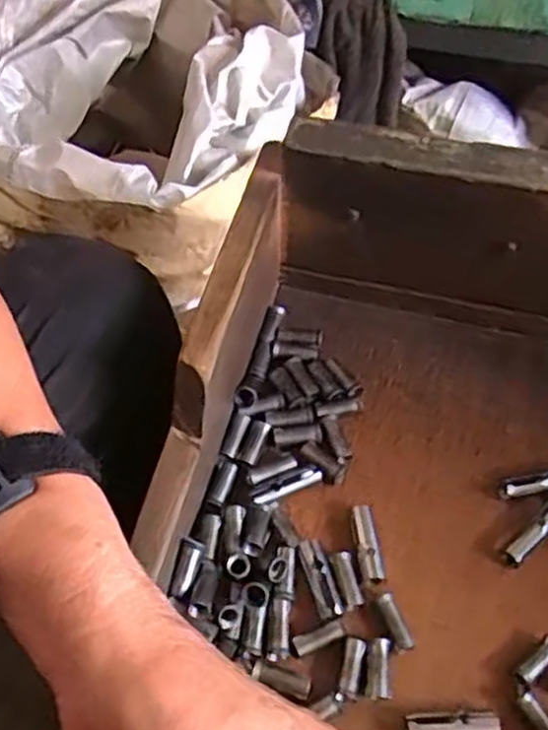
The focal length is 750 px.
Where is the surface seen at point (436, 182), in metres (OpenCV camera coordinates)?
(0.077, -0.087, 0.371)

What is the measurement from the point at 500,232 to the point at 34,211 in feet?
1.099

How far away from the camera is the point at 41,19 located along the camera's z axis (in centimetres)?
81.5

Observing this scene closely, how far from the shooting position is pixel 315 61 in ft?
2.696

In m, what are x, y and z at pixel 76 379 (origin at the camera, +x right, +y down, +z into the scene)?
(-0.100, 0.008, 0.374)

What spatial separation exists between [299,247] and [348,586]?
0.191m

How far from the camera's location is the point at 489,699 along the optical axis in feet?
1.076

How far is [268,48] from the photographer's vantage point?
689 millimetres

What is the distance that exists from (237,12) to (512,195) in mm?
534

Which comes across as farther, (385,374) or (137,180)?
(137,180)

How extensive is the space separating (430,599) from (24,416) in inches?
8.08

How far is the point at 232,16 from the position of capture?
0.792 metres

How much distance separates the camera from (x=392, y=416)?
1.356 feet

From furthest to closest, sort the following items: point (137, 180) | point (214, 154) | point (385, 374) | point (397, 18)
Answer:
1. point (397, 18)
2. point (214, 154)
3. point (137, 180)
4. point (385, 374)

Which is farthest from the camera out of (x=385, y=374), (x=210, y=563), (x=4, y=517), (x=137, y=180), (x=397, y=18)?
(x=397, y=18)

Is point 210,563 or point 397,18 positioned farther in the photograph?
point 397,18

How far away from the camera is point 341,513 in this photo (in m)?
0.376

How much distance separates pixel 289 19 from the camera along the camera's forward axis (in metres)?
0.737

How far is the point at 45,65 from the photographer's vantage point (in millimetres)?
796

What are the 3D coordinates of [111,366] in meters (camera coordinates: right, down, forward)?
(-0.083, 0.001, 0.378)

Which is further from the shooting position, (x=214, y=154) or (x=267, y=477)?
(x=214, y=154)

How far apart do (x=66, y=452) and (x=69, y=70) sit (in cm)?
64.2

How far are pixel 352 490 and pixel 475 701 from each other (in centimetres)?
11.1
